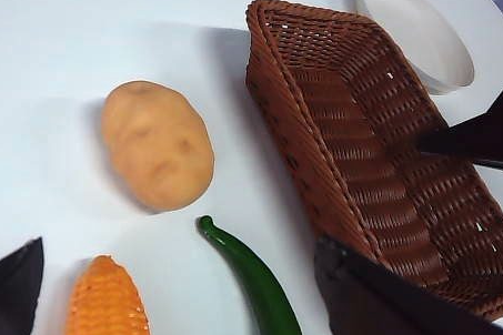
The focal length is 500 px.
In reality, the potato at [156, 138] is 6.3 centimetres wide.
